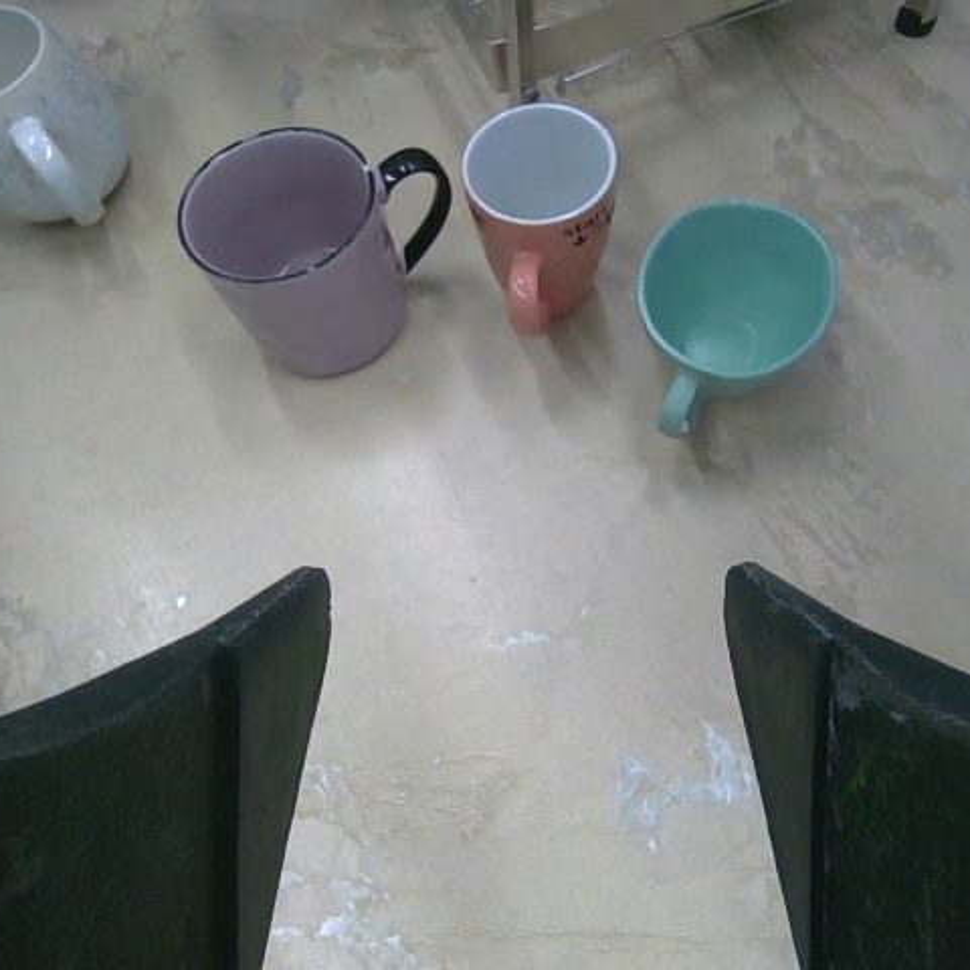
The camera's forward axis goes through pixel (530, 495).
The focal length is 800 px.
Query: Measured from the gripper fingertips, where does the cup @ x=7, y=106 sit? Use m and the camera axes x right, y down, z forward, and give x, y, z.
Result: (-0.260, -0.210, 0.240)
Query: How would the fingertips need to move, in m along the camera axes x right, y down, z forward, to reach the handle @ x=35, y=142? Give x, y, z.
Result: (-0.245, -0.191, 0.240)
